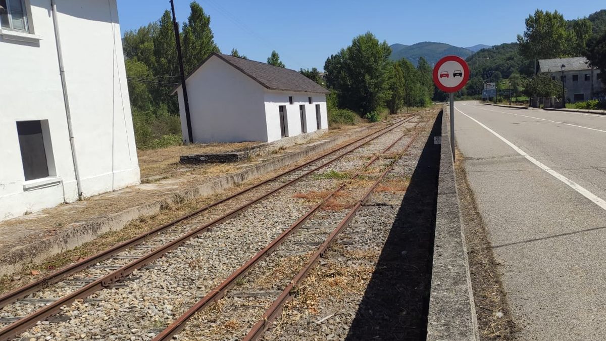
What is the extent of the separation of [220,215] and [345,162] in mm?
8044

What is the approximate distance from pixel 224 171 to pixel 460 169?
772 centimetres

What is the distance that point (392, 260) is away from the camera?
5.52m

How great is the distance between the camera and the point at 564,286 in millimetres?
3961

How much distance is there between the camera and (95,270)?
6113 mm

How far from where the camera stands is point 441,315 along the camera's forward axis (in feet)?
9.64

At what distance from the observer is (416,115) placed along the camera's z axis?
6278cm

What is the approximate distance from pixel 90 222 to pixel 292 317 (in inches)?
207

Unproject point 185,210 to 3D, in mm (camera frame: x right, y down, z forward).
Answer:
(-2525, 854, 9805)

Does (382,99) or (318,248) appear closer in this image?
(318,248)

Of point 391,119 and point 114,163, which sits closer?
point 114,163

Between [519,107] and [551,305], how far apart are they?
211 feet

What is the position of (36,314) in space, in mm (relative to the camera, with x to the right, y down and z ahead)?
(-2679, 1453, 4605)

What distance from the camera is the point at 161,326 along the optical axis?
4.20 metres

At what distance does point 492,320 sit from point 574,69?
9109cm

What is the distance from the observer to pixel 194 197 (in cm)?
1121

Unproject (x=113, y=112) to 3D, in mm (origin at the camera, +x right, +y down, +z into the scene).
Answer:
(-5057, -1535, 12211)

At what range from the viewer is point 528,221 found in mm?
6027

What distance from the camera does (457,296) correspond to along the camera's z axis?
3.21m

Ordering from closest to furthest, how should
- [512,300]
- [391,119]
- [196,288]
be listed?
[512,300] < [196,288] < [391,119]

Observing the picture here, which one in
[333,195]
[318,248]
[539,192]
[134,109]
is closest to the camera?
[318,248]

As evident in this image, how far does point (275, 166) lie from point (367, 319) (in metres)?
12.7

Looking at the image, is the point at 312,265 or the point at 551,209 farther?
the point at 551,209
